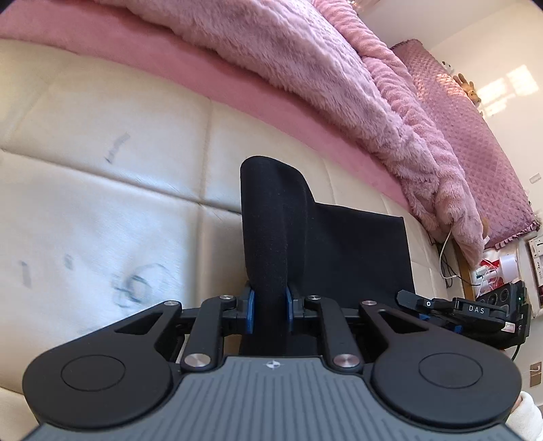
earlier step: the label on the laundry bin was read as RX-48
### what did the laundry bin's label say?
RX-48

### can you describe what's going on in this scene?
a black gripper is over a bed, right by a dark piece of clothing lying on a pale quilted surface with a faint blue pattern. fluffy pink bedding runs along the far side, with a patterned pink pillow at the upper right. another black gripper reaches in from the right edge.

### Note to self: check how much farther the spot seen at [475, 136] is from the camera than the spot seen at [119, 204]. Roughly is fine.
1025 millimetres

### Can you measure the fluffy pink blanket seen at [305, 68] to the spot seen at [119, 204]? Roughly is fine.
330 millimetres

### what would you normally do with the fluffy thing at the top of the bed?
keep warm in bed

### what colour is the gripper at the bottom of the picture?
black

